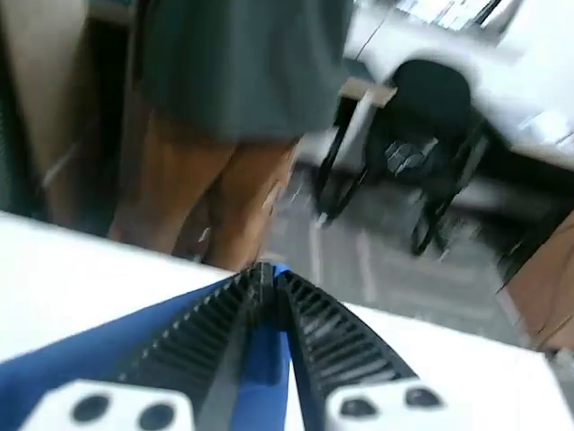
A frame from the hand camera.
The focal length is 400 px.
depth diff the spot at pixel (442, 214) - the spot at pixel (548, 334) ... 0.9 ft
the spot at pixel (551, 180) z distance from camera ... 6.9 ft
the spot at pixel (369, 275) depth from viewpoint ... 5.7 ft
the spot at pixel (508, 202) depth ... 7.3 ft
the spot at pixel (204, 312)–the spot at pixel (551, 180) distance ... 7.9 ft
